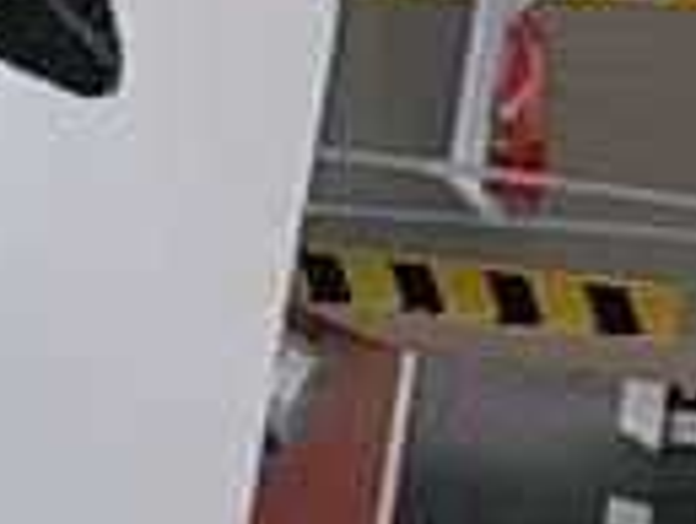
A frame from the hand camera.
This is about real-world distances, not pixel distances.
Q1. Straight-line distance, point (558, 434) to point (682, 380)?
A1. 251 cm.

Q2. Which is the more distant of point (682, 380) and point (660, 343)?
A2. Point (682, 380).

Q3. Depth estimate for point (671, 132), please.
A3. 211 cm.

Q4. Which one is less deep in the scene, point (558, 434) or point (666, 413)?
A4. Point (558, 434).

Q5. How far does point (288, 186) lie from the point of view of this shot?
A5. 57 cm.

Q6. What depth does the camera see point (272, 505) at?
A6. 259 cm.

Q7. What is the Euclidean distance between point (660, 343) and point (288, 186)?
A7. 167 cm.

